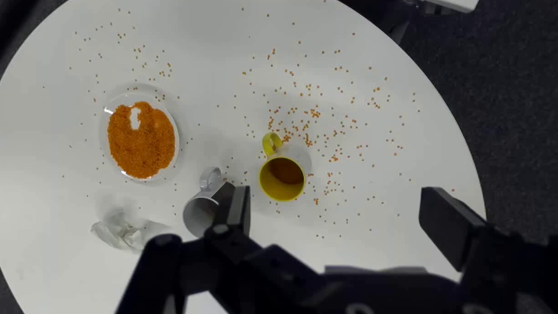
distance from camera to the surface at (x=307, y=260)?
It's roughly 66.8 cm from the lens.
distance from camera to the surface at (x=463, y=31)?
It's roughly 125.5 cm from the lens.
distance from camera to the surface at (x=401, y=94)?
It's roughly 56.0 cm from the lens.
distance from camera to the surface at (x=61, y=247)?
It's roughly 78.5 cm from the lens.
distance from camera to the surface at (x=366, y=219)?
It's roughly 62.4 cm from the lens.
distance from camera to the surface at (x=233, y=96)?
It's roughly 61.4 cm from the lens.
